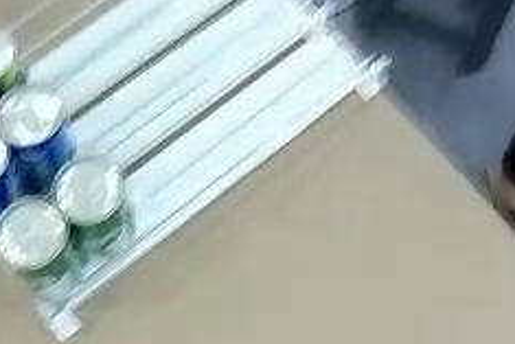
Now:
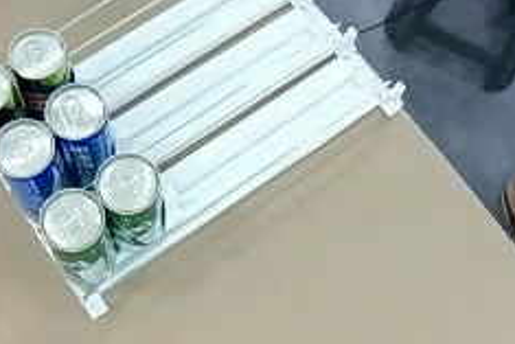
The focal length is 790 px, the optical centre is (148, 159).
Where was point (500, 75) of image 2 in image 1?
[474, 56]
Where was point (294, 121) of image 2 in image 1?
[267, 111]
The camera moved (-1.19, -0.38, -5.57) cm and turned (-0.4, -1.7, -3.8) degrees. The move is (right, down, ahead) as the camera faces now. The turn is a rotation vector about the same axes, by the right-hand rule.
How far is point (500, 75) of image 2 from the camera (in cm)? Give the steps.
In image 1: (474, 56)
Lens distortion: too large to triangulate
Estimated depth ≈ 170.3 cm
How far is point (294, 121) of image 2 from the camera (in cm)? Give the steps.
In image 1: (267, 111)
Lens distortion: small
Without the rotation = (267, 111) rotated by (0.4, 1.7, 3.8) degrees = (294, 114)
Parallax in y = 114 - 121 = -7 px, too small to triangulate
Estimated depth ≈ 78.1 cm
